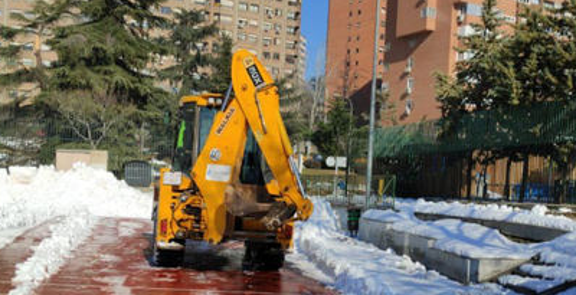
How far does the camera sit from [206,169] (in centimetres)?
1116

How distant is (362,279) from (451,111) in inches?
962

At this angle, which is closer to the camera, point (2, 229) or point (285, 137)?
point (285, 137)

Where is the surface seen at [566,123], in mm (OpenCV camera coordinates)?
(8380, -730, 21145)

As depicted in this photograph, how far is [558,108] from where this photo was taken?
71.1ft

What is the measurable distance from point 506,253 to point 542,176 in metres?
14.2

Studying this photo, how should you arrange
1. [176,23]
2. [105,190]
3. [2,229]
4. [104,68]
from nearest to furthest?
[2,229], [105,190], [104,68], [176,23]

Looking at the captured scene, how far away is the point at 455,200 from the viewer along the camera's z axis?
26.5 m

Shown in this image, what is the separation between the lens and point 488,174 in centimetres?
3383

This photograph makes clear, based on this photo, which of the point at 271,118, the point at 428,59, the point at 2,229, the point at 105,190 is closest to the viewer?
the point at 271,118

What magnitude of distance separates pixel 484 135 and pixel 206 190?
1763 cm

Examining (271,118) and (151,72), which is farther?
(151,72)

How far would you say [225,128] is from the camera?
11.2m

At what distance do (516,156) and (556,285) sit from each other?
707 inches

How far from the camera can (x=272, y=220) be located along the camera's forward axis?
428 inches

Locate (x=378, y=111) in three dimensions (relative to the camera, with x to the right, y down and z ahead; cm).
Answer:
(895, -358, 6920)

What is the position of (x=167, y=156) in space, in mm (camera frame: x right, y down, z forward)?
(-6705, 483, 37894)

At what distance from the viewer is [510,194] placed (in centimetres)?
2722

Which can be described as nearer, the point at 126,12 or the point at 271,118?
the point at 271,118

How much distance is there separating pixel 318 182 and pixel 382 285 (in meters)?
30.9

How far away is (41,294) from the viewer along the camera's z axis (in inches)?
357

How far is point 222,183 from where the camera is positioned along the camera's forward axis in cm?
1121

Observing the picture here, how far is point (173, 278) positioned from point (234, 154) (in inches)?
89.4
